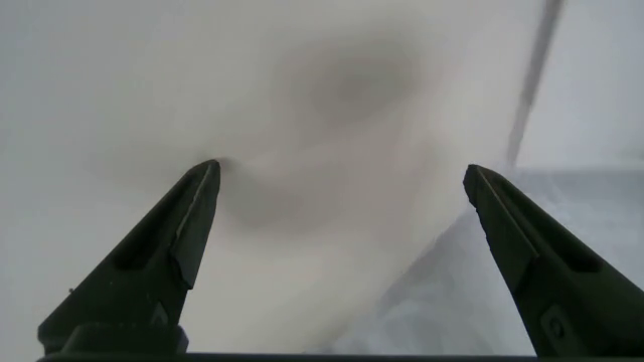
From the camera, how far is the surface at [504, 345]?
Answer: 551 mm
